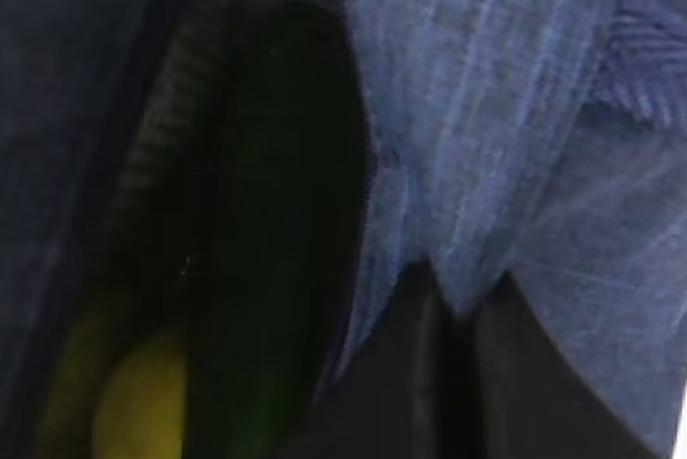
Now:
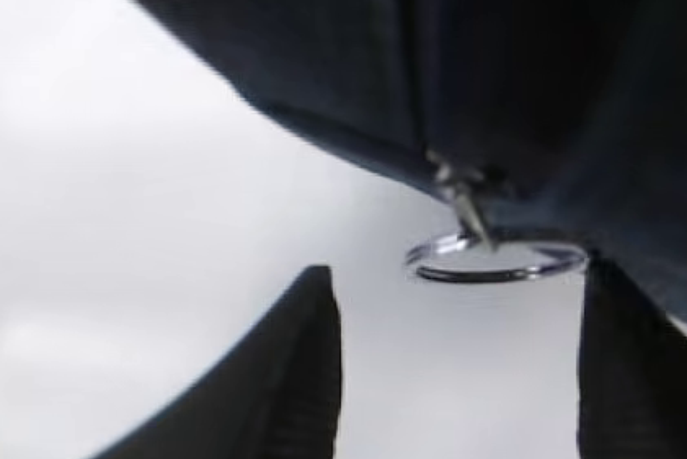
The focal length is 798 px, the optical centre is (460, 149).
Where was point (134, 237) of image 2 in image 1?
out of view
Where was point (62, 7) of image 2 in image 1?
out of view
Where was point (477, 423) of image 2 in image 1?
out of view
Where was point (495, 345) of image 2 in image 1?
out of view
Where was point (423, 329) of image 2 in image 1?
out of view
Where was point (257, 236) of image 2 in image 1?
out of view
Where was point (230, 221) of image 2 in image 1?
out of view
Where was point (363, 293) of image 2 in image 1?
out of view
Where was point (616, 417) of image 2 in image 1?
on the gripper
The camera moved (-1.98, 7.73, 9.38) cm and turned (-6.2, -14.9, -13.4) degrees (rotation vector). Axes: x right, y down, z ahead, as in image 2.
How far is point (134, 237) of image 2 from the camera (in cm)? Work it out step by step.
Same point in image 1: out of view, so can't triangulate
Depth: about 24.7 cm
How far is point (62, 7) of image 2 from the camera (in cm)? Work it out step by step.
Same point in image 1: out of view, so can't triangulate
Depth: about 28.6 cm
